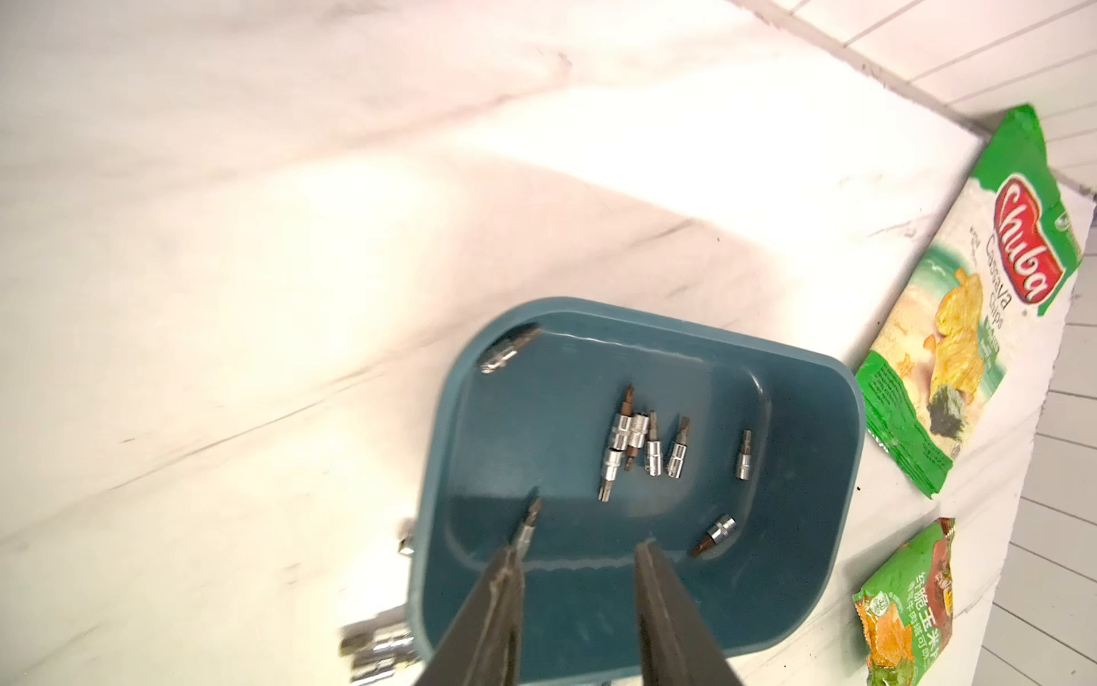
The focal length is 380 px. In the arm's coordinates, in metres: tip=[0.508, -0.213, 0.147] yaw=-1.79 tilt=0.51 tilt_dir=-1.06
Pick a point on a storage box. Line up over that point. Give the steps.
Storage box: pixel (832, 464)
Spot straight below the gripper: (470, 409)
Gap right in the image ≈ 0.202 m
Gap up in the image ≈ -0.039 m
Image right, in the arm's axes = (cos(yaw), sin(yaw)) = (cos(-1.79), sin(-1.79)) = (-0.217, -0.976)
Image up, in the arm's axes = (-sin(yaw), cos(yaw)) = (0.976, -0.217)
Move = gap right * image right + gap up * image up = 0.202 * (-0.217, -0.976) + (-0.039) * (0.976, -0.217) = (-0.082, -0.189) m
Target = tip + move = (0.508, -0.213) + (-0.082, -0.189) = (0.426, -0.402) m
Length of the move = sqrt((-0.082)^2 + (-0.189)^2) = 0.206 m
Lined up before moving (within 0.02 m)? 0.206 >= 0.02, so no
